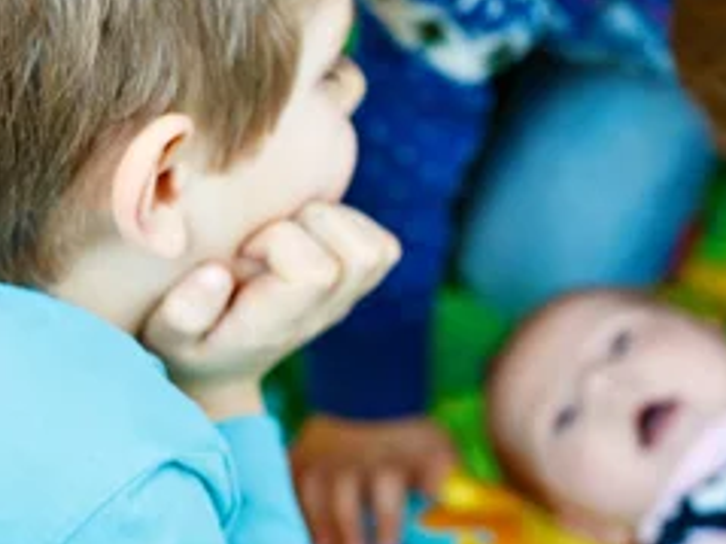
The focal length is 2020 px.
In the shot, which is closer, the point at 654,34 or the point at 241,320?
the point at 241,320

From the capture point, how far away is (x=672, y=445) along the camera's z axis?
39.5 inches

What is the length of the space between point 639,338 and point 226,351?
1.16ft

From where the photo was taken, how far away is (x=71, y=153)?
2.17ft

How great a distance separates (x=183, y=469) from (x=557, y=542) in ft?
1.42

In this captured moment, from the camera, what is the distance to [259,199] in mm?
732

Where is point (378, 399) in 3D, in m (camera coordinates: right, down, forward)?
(0.01, 0.07, 1.07)

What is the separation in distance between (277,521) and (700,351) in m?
0.36

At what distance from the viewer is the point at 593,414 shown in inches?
39.9

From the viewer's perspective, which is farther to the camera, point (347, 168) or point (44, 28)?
point (347, 168)

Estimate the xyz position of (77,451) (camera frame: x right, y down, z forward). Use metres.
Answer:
(-0.09, 0.05, 0.62)

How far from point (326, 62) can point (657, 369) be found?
0.36 metres

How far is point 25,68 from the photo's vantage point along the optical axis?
0.64 m

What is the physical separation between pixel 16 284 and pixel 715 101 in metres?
0.32

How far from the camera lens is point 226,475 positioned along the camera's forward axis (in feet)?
2.18

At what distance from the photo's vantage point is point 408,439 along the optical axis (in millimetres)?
1071

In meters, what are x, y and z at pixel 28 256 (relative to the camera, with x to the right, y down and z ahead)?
(-0.11, -0.01, 0.69)

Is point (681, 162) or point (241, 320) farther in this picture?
point (681, 162)

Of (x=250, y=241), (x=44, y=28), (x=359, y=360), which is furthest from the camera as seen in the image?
(x=359, y=360)

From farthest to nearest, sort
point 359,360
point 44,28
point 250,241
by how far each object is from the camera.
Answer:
point 359,360 > point 250,241 > point 44,28

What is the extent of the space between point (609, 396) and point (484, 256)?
0.77 ft

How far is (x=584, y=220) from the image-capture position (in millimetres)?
1187

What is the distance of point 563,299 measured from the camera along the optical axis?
1078 mm
